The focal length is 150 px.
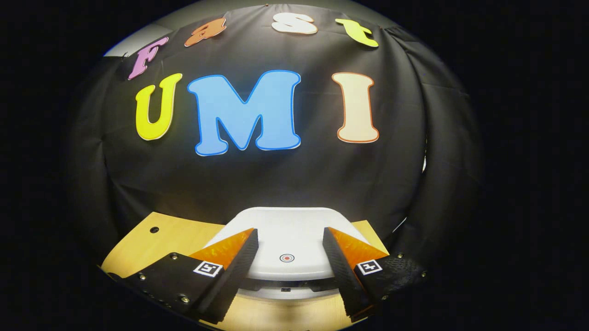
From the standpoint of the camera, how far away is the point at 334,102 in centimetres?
41.2

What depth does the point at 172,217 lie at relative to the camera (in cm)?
51.3

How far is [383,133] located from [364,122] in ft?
0.316

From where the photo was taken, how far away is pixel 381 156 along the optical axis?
482 mm

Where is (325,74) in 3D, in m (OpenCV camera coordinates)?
(0.110, -0.353, 0.376)

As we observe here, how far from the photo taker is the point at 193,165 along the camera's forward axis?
1.431 ft

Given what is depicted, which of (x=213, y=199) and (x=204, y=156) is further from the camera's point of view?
(x=213, y=199)

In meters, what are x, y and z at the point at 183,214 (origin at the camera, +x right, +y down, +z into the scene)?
(-0.500, 0.235, 0.512)

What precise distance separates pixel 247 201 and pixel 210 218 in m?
0.216

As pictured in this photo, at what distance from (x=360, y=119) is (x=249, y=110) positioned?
36.5 centimetres

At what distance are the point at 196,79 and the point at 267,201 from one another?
57.1 centimetres

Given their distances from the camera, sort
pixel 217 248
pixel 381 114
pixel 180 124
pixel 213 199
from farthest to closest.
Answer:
pixel 213 199
pixel 381 114
pixel 180 124
pixel 217 248

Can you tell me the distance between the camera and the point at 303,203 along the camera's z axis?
1.744 feet

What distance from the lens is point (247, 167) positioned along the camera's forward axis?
0.461 metres

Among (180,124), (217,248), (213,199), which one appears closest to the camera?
(217,248)

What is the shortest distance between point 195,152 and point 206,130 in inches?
3.77

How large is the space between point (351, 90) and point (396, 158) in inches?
13.72

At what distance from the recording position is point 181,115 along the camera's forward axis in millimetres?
365

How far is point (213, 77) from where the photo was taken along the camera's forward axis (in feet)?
1.101

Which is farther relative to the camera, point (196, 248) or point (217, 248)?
point (196, 248)

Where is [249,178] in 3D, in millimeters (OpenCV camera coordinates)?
(-142, 35, 477)

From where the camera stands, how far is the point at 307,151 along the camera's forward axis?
18.24 inches
